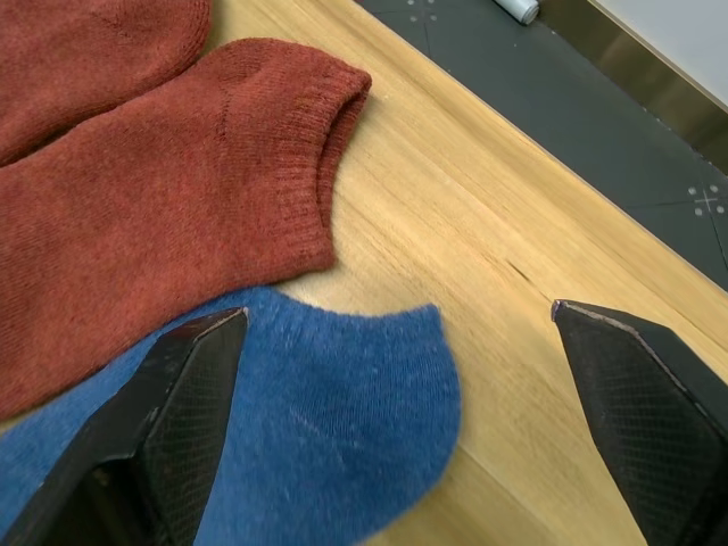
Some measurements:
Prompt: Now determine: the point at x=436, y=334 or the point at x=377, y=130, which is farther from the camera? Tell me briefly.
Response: It's the point at x=377, y=130.

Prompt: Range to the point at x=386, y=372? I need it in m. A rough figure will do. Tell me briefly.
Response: 0.14 m or so.

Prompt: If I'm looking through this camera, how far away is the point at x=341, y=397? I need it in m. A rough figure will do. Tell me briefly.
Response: It's roughly 0.14 m from the lens.

